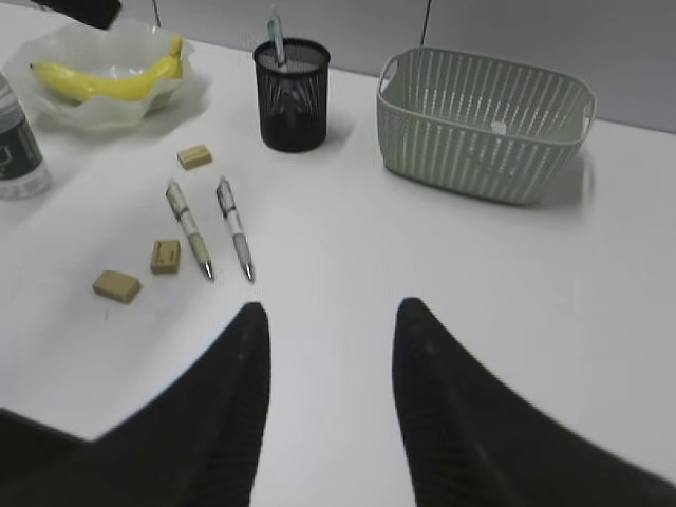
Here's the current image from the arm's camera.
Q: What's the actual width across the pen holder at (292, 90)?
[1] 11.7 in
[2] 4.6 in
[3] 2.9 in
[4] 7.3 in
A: 3
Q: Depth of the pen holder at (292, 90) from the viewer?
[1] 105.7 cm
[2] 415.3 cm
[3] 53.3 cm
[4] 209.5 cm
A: 3
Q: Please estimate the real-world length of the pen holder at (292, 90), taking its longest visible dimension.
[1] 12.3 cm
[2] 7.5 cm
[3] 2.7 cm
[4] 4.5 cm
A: 1
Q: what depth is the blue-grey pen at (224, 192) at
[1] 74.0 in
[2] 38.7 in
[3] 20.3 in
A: 3
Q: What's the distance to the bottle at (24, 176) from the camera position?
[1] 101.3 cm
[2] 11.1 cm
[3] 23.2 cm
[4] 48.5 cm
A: 4
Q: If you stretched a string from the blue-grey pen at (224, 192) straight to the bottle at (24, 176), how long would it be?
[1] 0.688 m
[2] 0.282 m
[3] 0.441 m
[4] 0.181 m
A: 4
